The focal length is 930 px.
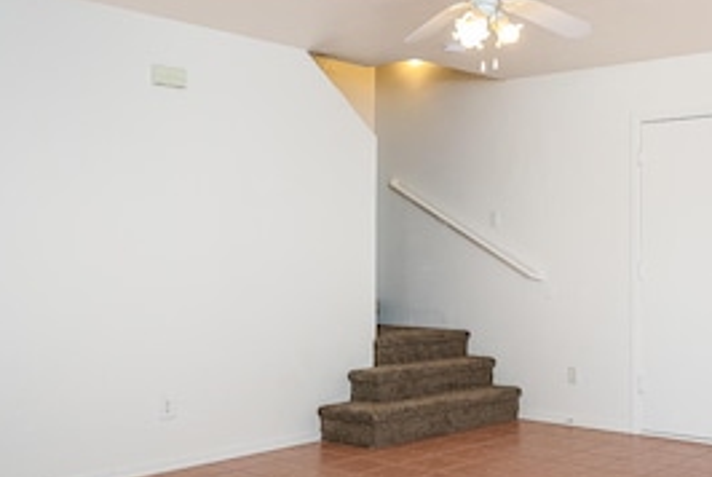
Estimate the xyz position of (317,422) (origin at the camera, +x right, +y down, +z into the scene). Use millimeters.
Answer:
(-230, 1228, 6383)

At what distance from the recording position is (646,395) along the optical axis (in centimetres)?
612

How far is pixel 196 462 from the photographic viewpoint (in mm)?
5765

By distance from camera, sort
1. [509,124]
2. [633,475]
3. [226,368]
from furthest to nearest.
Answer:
[509,124] > [226,368] > [633,475]

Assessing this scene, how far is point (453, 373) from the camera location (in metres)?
6.80

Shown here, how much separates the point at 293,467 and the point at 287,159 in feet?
6.45

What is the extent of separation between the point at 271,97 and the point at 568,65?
2026 millimetres

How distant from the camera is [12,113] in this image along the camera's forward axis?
510cm

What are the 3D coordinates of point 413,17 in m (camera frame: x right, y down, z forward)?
(0.34, -1.23, 5.23)

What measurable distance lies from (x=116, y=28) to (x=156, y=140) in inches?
25.2

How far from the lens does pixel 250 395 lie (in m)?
6.06

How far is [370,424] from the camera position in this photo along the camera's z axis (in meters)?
6.00

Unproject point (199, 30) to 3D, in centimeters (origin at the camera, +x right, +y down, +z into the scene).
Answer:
(-88, -122, 582)

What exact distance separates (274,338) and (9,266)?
5.55 ft

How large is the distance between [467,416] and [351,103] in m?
2.38

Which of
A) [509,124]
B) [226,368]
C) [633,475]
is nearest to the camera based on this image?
[633,475]

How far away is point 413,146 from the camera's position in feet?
25.6

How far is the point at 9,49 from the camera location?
509cm

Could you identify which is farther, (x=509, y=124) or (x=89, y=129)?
(x=509, y=124)

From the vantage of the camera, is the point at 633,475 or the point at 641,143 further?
the point at 641,143

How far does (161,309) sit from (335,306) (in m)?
1.27

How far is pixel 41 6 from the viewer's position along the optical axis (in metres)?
5.20
